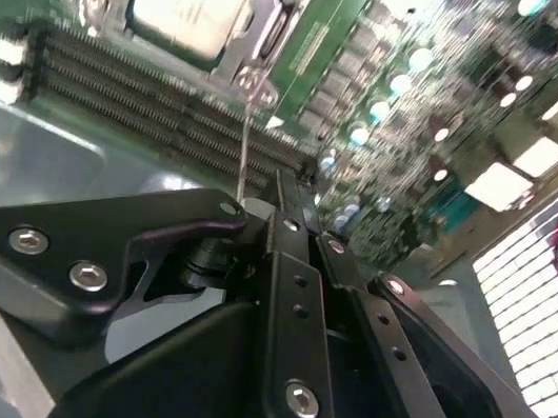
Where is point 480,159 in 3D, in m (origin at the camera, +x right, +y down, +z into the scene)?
(0.088, -0.022, 0.186)

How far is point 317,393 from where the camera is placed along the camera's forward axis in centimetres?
6.7

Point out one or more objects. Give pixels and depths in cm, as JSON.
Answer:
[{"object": "cpu", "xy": [191, 2], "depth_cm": 16.4}]

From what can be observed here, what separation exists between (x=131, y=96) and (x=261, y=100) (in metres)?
0.063

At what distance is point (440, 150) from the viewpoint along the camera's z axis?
8.12 inches

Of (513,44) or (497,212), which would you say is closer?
(513,44)

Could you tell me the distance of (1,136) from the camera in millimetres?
186

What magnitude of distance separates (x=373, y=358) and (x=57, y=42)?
186 millimetres

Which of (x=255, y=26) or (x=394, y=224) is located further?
(x=394, y=224)

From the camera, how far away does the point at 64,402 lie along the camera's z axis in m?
0.055

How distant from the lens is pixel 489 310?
0.592 ft

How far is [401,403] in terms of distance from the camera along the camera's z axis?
0.073m

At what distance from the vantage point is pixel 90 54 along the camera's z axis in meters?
0.186

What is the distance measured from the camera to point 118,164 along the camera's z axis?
0.695 ft

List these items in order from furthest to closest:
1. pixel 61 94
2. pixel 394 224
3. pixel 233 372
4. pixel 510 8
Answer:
pixel 394 224 → pixel 61 94 → pixel 510 8 → pixel 233 372

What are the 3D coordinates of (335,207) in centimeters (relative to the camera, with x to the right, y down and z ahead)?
(3.1, -0.1, 23.4)

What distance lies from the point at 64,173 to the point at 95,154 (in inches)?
0.86

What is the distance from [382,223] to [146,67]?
148 mm
